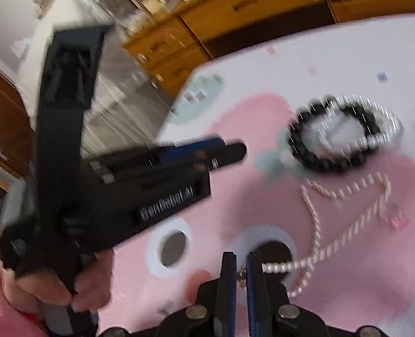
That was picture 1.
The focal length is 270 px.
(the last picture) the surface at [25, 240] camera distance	0.099 metres
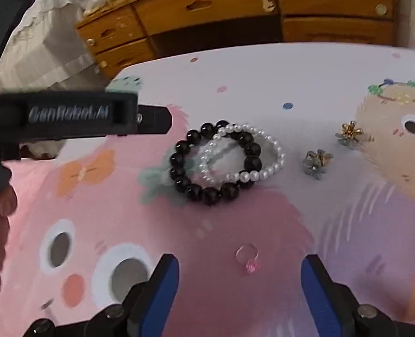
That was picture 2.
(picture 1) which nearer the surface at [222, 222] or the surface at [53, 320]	the surface at [53, 320]
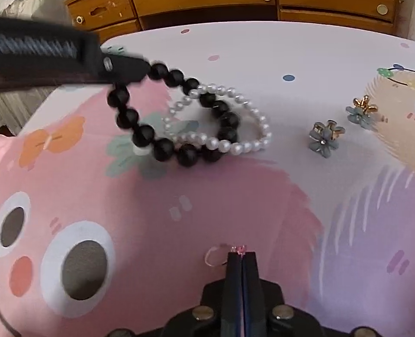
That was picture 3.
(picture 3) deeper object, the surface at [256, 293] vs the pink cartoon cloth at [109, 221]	the pink cartoon cloth at [109, 221]
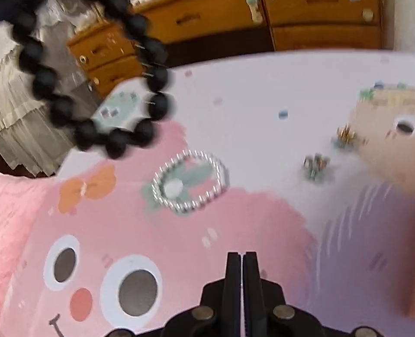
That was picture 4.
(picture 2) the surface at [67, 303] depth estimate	0.206 metres
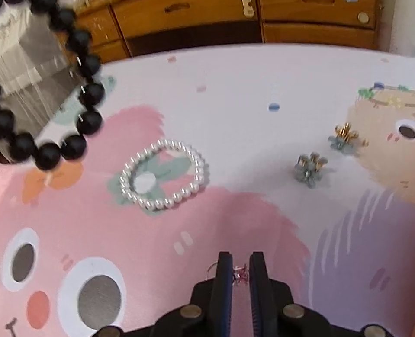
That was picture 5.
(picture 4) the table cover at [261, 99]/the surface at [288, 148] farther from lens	the table cover at [261, 99]
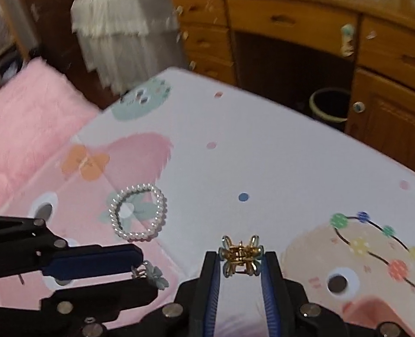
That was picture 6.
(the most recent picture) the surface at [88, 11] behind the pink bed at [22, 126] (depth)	0.699 metres
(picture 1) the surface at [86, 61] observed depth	0.102 metres
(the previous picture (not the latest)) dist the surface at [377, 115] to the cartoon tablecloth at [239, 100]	0.137 metres
